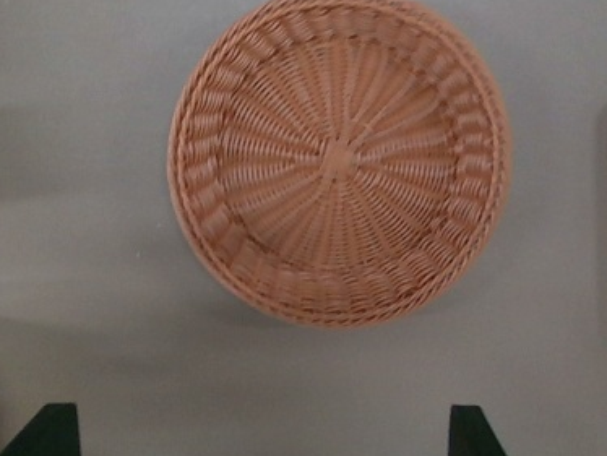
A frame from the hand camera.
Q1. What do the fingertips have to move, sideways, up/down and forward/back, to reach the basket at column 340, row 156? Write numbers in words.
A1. Right by four centimetres, then up by three centimetres, then forward by forty-three centimetres.

